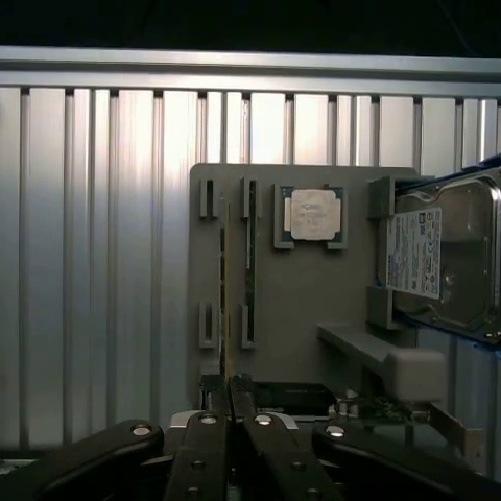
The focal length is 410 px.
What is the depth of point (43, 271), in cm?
36.8
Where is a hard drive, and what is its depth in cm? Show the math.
Position in the image: (456, 249)
Edges: (457, 173), (457, 334)
Size in pixels = 334 - 173 = 161 px
True size ≈ 10.4 cm
Depth = focal length * true size / size in pixels = 410 * 10.4 / 161 = 26.5 cm
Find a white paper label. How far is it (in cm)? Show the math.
Position in the image: (414, 232)
Edges: (413, 293), (414, 210)
Size in pixels = sqrt((414 - 413)^2 + (293 - 210)^2) = 83 px
True size ≈ 6.1 cm
Depth = focal length * true size / size in pixels = 410 * 6.1 / 83 = 30.1 cm
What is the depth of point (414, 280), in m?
0.302
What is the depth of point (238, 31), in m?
1.161
